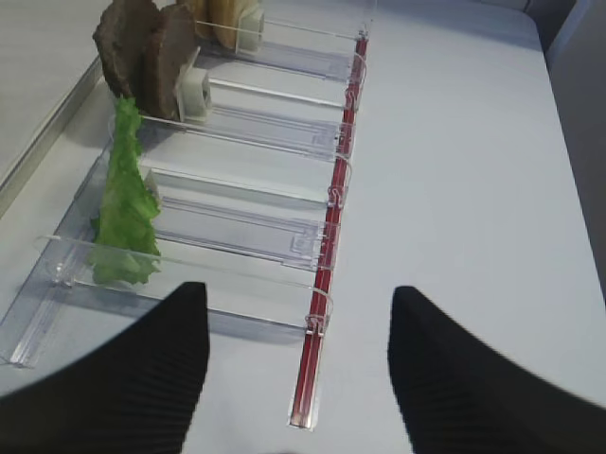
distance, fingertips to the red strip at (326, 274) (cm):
20.4
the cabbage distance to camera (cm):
26.2
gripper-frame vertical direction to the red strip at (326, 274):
down
